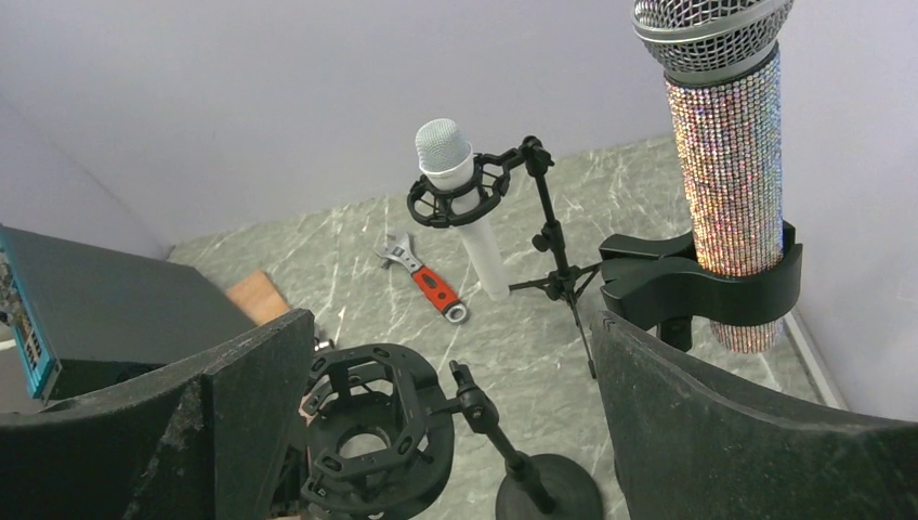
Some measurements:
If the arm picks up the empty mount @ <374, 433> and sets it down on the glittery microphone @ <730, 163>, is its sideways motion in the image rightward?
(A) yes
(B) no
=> (A)
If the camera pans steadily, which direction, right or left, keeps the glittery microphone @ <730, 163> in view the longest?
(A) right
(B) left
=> (A)
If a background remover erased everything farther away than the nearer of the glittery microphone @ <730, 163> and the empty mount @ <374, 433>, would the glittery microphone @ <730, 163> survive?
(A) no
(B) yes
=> (B)
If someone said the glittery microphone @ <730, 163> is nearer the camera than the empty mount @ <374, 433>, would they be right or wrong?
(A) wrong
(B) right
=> (B)
